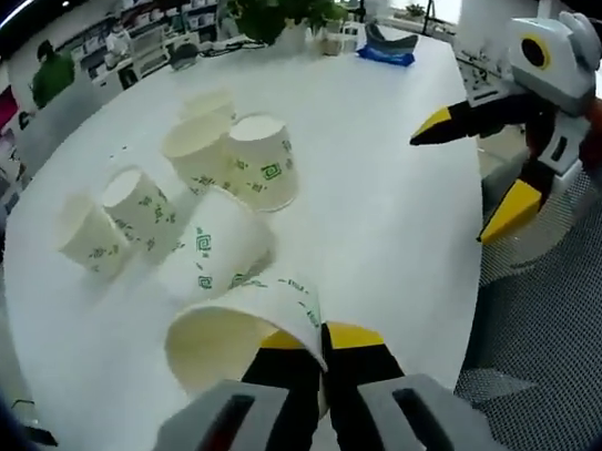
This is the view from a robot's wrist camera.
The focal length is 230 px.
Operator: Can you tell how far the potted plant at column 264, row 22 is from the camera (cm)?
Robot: Roughly 51.3 cm from the viewpoint.
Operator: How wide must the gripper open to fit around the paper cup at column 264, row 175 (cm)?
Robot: That'd be about 5.6 cm.
